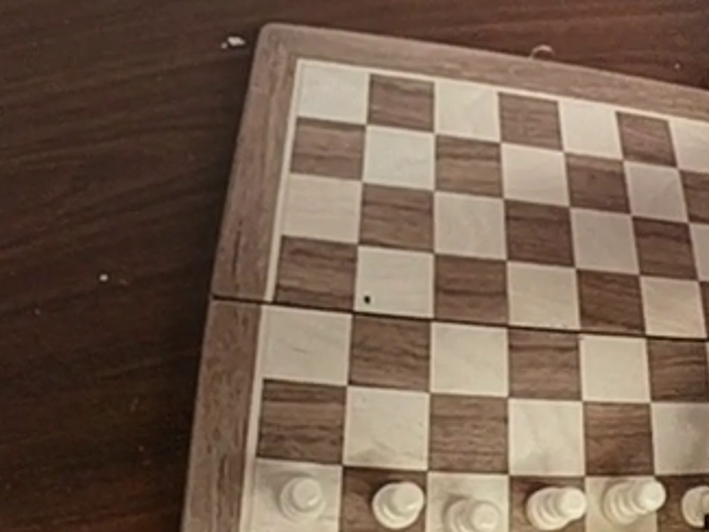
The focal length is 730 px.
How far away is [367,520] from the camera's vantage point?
0.248 meters

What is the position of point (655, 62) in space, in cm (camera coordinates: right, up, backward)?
(17.7, 11.7, -39.4)

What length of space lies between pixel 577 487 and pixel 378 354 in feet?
0.299

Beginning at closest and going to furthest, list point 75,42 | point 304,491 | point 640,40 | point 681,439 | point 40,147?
point 304,491
point 681,439
point 40,147
point 75,42
point 640,40

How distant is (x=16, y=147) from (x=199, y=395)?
158 mm

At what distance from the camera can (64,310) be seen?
0.292 m

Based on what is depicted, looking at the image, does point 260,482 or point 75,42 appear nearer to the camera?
point 260,482

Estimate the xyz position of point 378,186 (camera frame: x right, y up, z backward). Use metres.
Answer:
(0.010, 0.033, -0.306)

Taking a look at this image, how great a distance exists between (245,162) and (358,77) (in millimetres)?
70

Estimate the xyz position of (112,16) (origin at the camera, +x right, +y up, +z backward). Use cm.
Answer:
(-12.9, 13.1, -36.1)

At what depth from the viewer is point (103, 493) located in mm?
263

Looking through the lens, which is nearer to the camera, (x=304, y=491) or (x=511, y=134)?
(x=304, y=491)

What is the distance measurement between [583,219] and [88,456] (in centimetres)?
22.9

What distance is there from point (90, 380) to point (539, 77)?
0.249 m

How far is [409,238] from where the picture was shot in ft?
0.973

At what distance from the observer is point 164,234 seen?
312 millimetres

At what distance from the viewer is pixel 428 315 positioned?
0.929 ft

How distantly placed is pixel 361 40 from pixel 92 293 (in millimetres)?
170

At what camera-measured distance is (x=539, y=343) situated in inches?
11.16

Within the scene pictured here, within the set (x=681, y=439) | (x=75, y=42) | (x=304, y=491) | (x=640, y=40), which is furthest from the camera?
(x=640, y=40)

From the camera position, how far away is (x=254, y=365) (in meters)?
0.267

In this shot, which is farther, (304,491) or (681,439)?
(681,439)

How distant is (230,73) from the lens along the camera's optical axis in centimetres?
35.3
